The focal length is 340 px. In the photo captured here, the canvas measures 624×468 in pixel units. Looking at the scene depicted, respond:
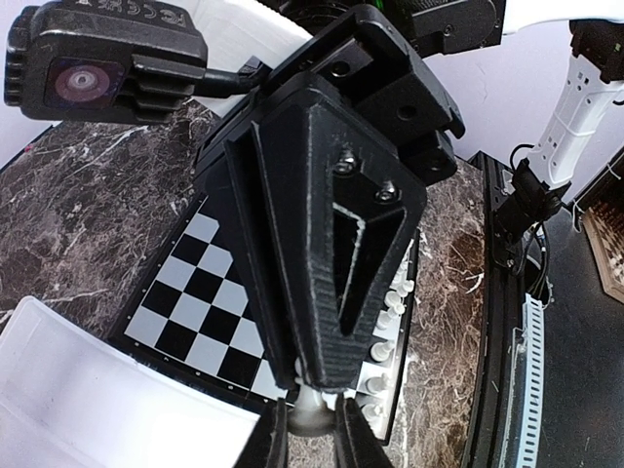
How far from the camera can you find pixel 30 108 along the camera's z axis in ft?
0.217

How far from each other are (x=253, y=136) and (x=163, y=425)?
0.270 metres

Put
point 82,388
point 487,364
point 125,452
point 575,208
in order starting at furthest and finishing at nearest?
point 575,208 > point 487,364 > point 82,388 > point 125,452

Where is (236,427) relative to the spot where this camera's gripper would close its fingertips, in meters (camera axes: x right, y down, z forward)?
(-0.063, 0.117, 0.169)

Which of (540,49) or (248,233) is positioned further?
(540,49)

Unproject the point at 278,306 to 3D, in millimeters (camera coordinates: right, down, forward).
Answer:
(-7, 20, 93)

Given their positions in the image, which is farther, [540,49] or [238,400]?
[540,49]

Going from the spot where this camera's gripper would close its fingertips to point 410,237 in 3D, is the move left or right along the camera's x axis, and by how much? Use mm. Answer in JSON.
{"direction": "right", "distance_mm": 35}

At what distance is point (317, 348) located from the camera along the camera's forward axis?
8.4 centimetres

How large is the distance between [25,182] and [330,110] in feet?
1.544

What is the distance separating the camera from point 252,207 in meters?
0.100

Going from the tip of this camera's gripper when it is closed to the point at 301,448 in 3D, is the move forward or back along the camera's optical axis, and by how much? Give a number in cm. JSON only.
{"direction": "back", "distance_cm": 2.6}

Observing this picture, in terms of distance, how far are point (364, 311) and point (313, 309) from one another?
0.020 meters

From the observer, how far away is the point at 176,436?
0.799 ft

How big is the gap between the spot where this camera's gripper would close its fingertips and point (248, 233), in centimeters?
5.8

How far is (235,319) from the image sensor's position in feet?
1.018

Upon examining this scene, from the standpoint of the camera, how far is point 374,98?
0.099 m

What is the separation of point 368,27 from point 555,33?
2.100 feet

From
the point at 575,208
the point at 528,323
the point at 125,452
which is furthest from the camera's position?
the point at 575,208

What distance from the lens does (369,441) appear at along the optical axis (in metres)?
0.065

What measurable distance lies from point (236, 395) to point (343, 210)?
8.94 inches

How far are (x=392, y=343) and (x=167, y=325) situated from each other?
22.4cm

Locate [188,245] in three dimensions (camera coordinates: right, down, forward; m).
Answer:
(-0.123, 0.011, 0.343)

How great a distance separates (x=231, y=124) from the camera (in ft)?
0.371

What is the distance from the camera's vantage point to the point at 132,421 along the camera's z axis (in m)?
0.240

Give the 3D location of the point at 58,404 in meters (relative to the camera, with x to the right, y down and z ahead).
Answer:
(-0.227, 0.156, 0.225)
